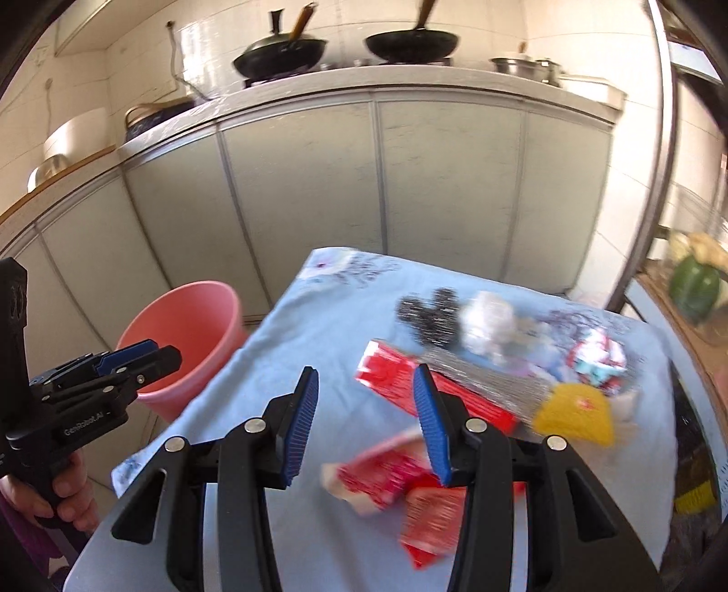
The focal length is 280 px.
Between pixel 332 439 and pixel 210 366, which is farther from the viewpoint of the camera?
pixel 210 366

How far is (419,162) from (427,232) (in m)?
0.206

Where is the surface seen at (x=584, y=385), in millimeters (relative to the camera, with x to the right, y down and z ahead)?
(179, 69, 170)

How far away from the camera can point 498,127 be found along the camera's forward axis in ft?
1.841

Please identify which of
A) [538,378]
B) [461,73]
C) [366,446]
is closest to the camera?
[366,446]

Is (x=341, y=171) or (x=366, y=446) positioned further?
(x=341, y=171)

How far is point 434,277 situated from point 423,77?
500 mm

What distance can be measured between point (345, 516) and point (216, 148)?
0.787 metres

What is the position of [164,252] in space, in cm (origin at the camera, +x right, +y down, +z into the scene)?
(-67.9, -16.2, 76.4)

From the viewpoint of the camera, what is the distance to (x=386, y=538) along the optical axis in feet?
0.486

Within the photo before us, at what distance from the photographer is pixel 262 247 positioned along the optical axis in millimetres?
782

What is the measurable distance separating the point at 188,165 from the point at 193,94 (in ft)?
2.286

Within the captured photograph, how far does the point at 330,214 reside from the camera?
726 millimetres

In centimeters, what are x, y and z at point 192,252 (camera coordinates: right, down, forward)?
(-55.7, -15.6, 77.3)

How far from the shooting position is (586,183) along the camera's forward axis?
634 mm

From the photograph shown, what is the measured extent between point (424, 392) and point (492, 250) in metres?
0.820

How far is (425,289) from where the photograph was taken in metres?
0.343

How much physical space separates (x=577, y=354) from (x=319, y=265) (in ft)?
1.144

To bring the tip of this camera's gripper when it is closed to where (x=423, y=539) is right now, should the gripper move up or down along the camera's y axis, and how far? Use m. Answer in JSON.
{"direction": "down", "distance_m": 0.107}

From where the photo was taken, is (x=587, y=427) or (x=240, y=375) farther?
(x=240, y=375)

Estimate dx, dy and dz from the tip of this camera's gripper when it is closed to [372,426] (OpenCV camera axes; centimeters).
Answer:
(0.5, 7.1, 9.4)

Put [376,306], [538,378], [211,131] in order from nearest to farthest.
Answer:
1. [538,378]
2. [376,306]
3. [211,131]

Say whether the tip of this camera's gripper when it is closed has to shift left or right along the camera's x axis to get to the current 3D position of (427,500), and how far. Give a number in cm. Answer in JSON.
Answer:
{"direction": "right", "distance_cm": 3.9}

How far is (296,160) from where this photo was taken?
2.044 ft

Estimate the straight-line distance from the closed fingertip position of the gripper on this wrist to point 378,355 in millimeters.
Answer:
108

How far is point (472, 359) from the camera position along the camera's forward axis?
10.42 inches

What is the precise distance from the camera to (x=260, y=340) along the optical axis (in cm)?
29.5
